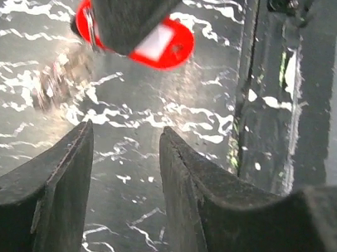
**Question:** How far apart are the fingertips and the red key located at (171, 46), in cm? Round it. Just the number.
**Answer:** 5

